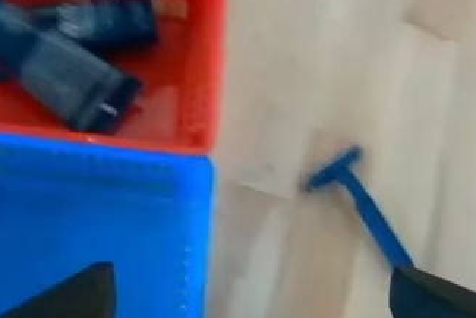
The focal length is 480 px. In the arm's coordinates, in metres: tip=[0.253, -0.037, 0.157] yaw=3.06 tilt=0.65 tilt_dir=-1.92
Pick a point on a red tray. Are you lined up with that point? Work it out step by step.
Red tray: pixel (172, 97)
Spot straight below the gripper: (187, 307)
Gap right in the image ≈ -0.005 m
Gap up in the image ≈ 0.123 m
Image right, in the arm's axes = (cos(yaw), sin(yaw)) = (cos(3.06), sin(3.06)) = (-0.997, 0.082)
Image up, in the arm's axes = (-sin(yaw), cos(yaw)) = (-0.082, -0.997)
Move = gap right × image right + gap up × image up = -0.005 × (-0.997, 0.082) + 0.123 × (-0.082, -0.997) = (-0.005, -0.123) m
New position = tip + move = (0.253, -0.037) + (-0.005, -0.123) = (0.248, -0.160) m
Length of the move = √((-0.005)² + (-0.123)²) = 0.123 m
Lined up (within 0.02 m)? 0.123 ≥ 0.02, so no
